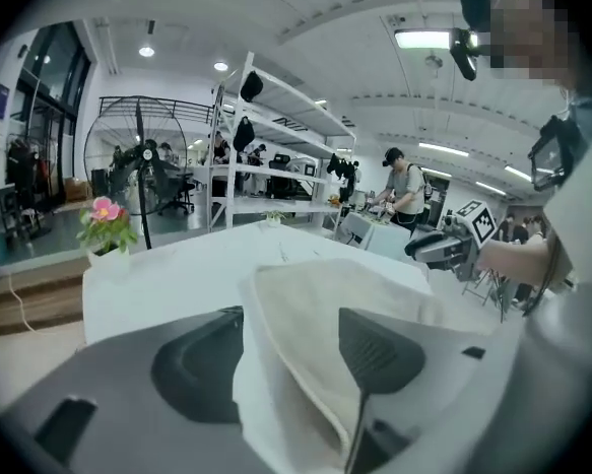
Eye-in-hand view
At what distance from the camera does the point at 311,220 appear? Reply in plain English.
Estimated at 315.6 cm.

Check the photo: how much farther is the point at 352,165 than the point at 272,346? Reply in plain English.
The gap is 205.9 cm.

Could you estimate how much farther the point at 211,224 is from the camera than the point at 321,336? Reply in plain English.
Just about 135.9 cm.

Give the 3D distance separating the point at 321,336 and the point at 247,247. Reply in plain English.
They're about 32.4 cm apart.

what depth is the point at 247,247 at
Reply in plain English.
It's 44.1 cm away.

